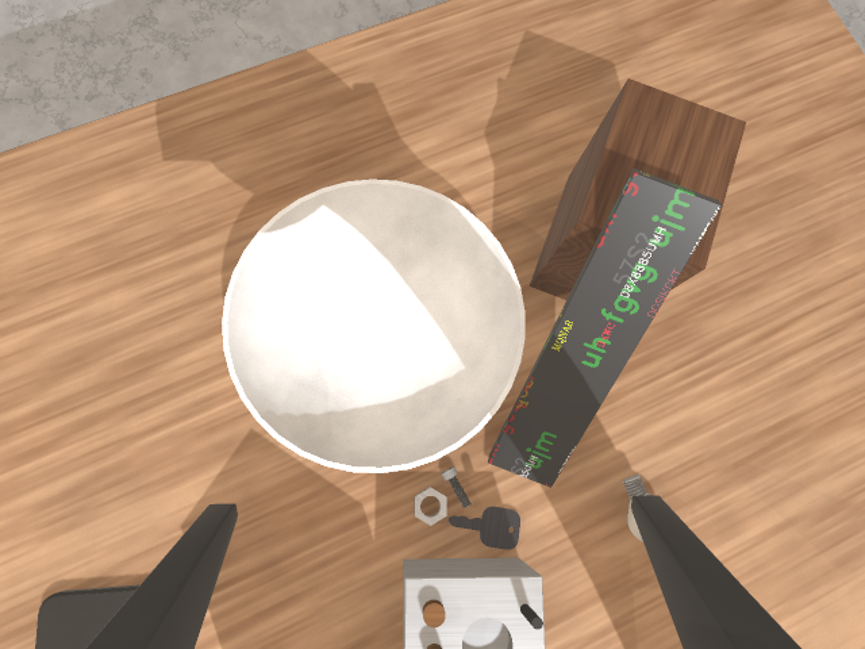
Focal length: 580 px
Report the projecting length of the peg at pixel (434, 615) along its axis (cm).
0.8

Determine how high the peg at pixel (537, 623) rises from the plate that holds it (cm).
2.6

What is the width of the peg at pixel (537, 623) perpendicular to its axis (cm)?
0.5

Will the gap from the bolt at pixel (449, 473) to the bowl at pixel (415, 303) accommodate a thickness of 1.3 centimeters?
Yep

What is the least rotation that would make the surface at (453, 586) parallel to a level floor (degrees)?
1

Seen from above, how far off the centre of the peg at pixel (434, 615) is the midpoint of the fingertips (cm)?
6.3

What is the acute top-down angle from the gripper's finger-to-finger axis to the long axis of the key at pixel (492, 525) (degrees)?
10

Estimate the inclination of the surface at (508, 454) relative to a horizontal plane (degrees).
44

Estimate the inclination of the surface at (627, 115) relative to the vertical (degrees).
90

